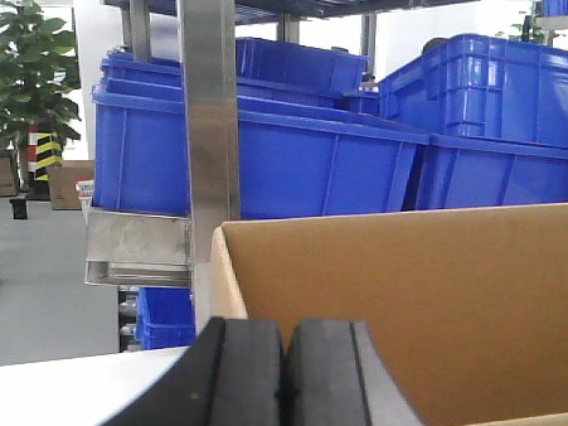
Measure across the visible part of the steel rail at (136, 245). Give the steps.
Real size ≈ 9.9 cm
Endpoints: (136, 285), (137, 213)
Size in pixels = √((137 − 136)² + (285 − 213)²) = 72 px
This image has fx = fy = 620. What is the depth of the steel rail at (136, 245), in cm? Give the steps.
Depth = focal length × real size / size in pixels = 620 × 9.9 / 72 = 85.2 cm
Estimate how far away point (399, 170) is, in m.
0.95
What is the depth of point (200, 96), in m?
0.71
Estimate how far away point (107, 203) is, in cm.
82.8
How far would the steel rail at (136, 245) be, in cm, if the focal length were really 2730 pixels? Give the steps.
Depth = focal length × real size / size in pixels = 2730 × 9.9 / 72 = 375.4 cm
